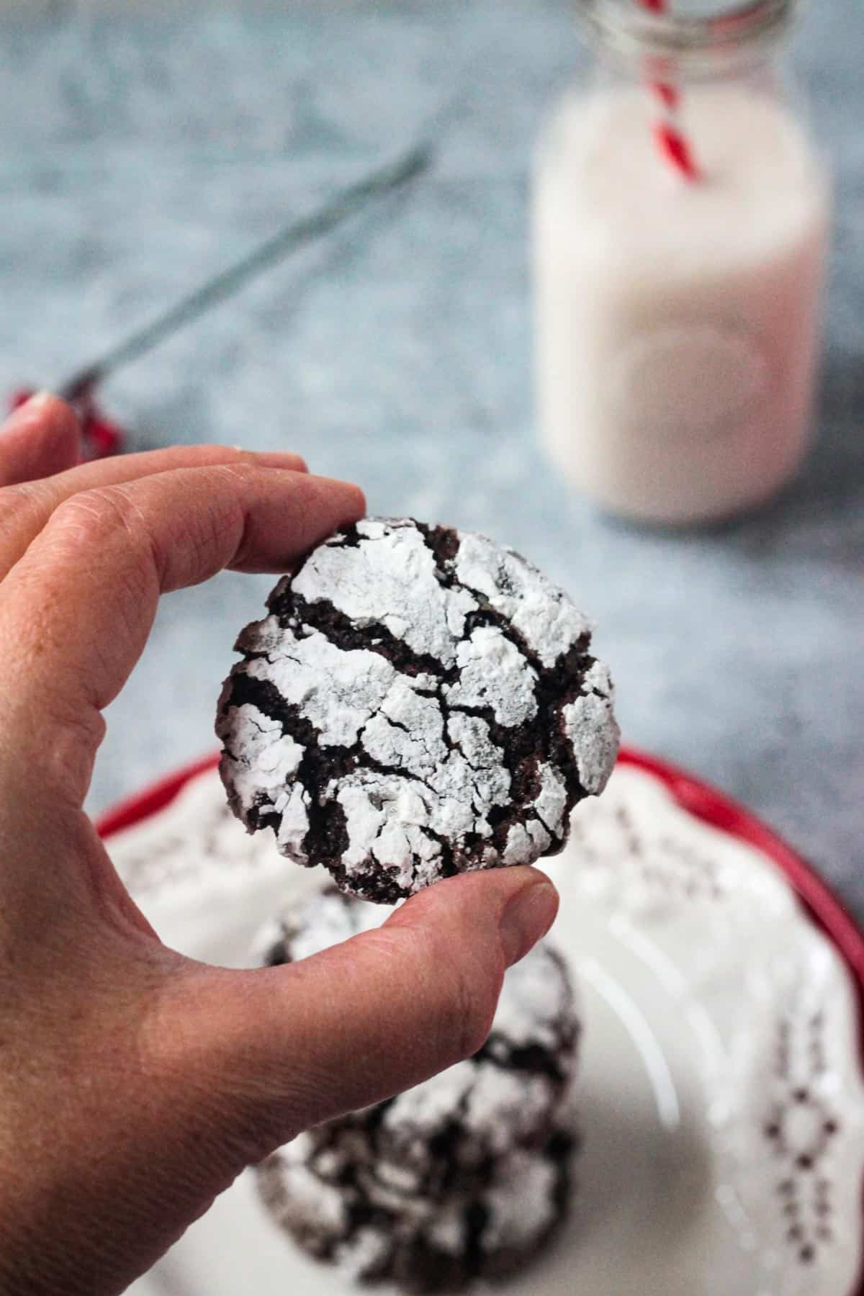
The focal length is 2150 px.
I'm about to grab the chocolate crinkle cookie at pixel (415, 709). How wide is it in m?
0.059 m.
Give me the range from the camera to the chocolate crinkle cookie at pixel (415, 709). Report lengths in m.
0.324 m.
